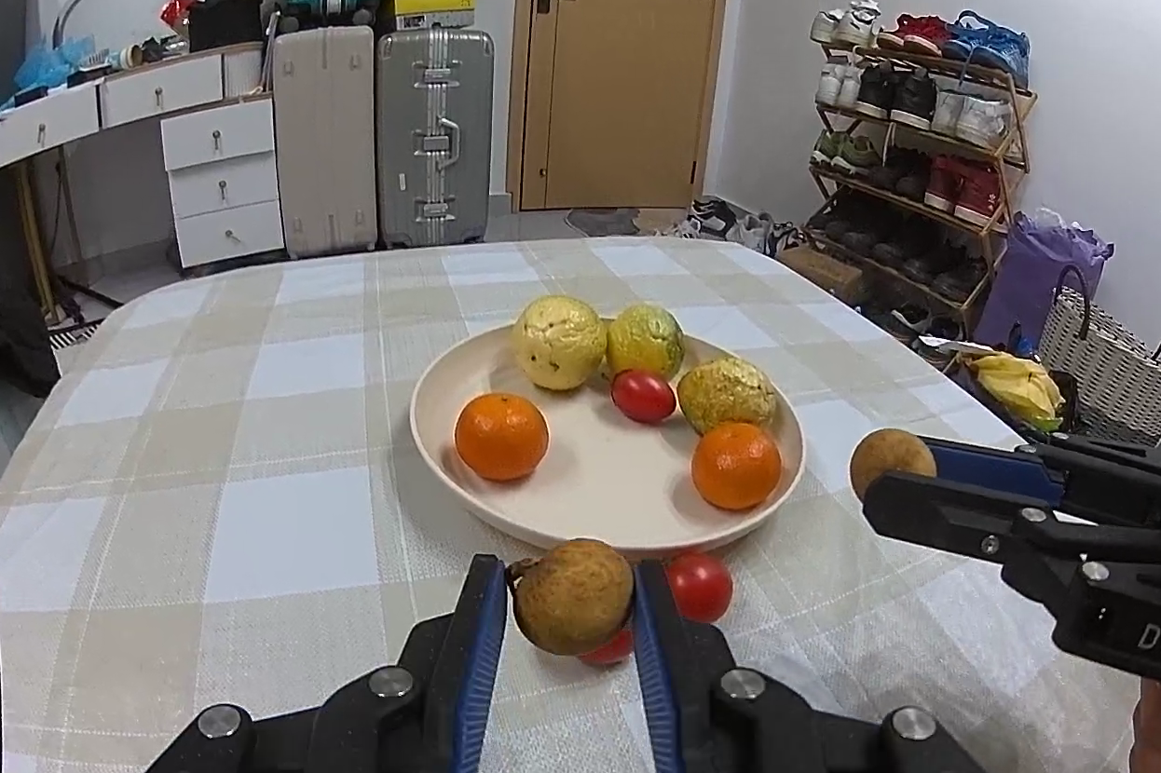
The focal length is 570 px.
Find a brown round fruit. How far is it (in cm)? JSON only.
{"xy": [573, 605], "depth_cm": 10.9}
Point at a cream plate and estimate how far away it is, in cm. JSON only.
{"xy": [582, 494], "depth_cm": 27.3}
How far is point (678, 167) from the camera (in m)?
2.476
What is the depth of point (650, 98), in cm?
221.8
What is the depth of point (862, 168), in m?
1.460
